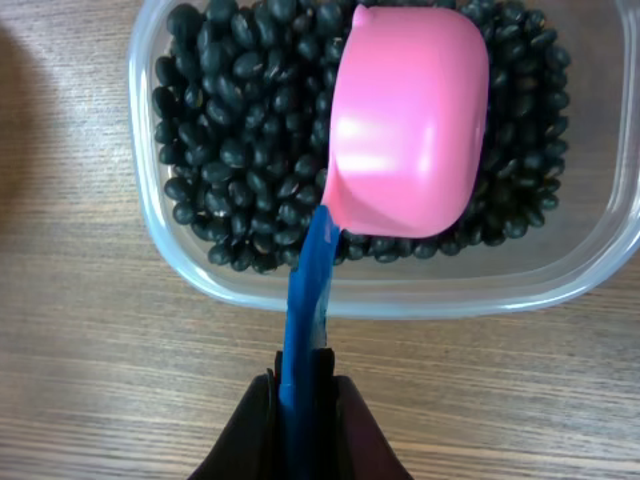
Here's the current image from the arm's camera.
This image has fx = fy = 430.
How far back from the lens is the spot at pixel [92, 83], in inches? 8.5
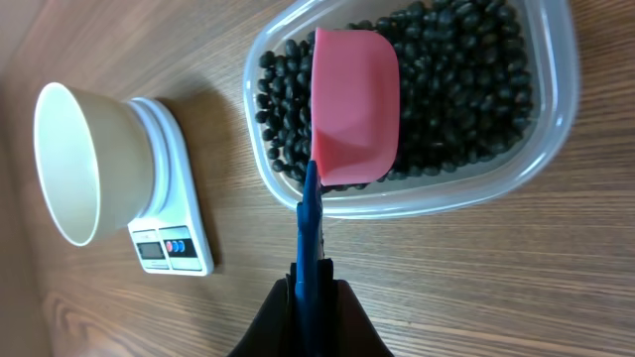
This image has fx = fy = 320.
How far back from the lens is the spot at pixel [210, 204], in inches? 14.2
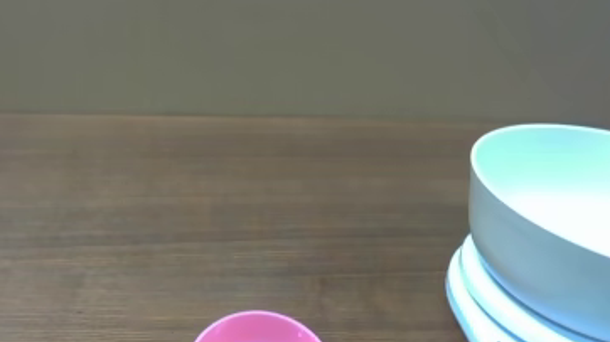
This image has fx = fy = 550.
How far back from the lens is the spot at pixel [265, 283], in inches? 14.7
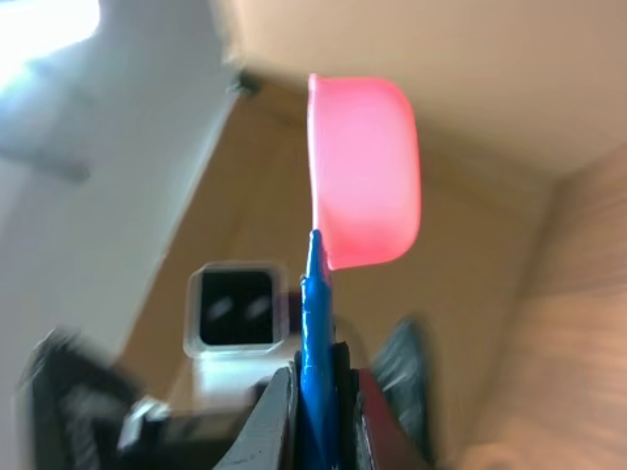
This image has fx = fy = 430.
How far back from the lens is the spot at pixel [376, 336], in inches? 34.7
